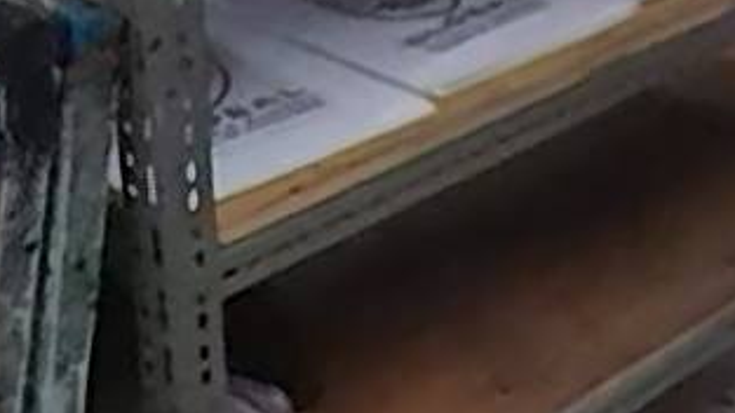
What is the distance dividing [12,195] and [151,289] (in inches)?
5.21

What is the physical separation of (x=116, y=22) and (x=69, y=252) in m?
0.158

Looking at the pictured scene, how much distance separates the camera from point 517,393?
4.618ft

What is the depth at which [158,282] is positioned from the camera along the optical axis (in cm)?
103.2

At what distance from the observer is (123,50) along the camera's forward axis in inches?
38.06

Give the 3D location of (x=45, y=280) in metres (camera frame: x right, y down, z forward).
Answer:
(-0.217, 0.050, 0.991)

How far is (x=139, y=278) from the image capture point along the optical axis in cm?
103.9

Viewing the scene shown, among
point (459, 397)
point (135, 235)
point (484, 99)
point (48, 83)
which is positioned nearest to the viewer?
point (48, 83)

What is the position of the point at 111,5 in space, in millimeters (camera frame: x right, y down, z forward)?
(-165, -130, 949)

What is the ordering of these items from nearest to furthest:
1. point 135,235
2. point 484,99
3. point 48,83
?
point 48,83, point 135,235, point 484,99

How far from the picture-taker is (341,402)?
1.452 m

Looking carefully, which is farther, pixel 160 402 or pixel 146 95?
pixel 160 402

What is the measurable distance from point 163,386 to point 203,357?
43 mm

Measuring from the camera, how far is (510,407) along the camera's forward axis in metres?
1.401

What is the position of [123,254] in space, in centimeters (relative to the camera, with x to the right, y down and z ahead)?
(-17.2, 3.4, 103.9)

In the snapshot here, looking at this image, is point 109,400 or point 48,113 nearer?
point 48,113

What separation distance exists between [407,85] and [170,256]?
0.931ft

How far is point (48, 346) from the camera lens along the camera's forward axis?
1.001m

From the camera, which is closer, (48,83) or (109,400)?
(48,83)

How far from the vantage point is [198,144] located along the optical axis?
989 mm

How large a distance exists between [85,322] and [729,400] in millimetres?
1227

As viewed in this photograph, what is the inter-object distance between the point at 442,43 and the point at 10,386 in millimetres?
462

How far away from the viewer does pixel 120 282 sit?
1.051 metres
